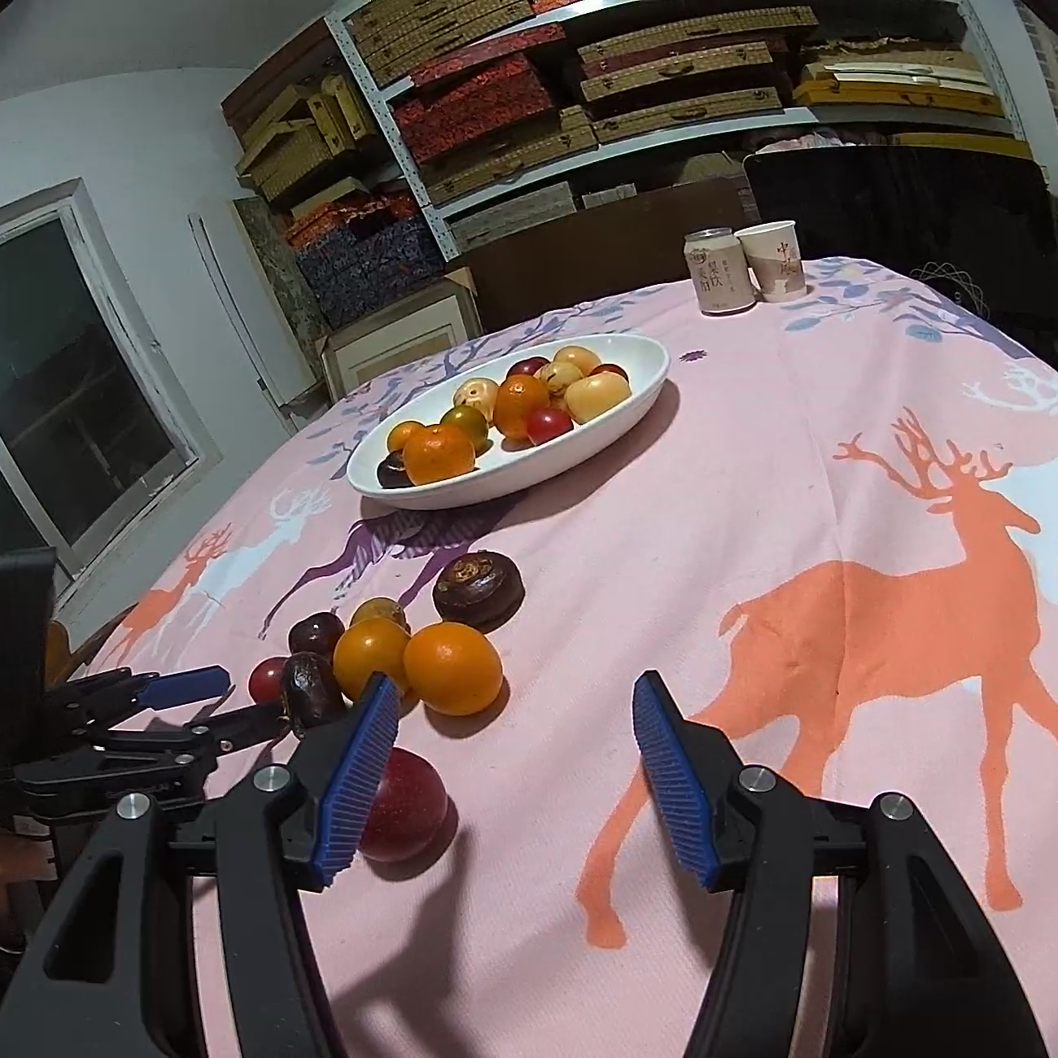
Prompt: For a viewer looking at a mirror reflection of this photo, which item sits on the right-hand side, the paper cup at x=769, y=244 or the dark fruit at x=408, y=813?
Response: The dark fruit.

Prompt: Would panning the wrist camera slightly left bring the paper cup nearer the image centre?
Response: No.

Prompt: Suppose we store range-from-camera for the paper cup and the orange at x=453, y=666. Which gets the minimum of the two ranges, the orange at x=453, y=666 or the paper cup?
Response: The orange.

